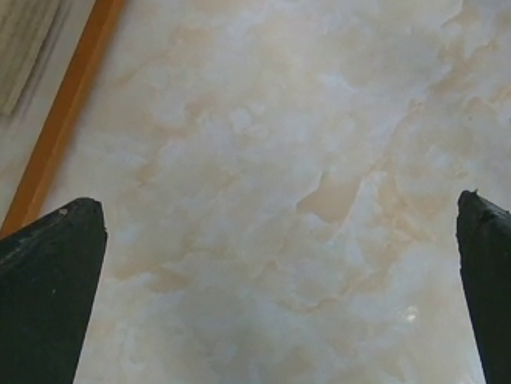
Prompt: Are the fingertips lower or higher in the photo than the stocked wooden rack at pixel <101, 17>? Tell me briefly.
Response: In the photo, the fingertips appear lower than the stocked wooden rack at pixel <101, 17>.

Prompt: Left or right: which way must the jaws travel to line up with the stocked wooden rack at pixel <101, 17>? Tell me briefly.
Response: The stocked wooden rack at pixel <101, 17> is positioned to the gripper's left.

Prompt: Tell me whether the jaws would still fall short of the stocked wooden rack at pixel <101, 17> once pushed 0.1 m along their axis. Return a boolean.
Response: true

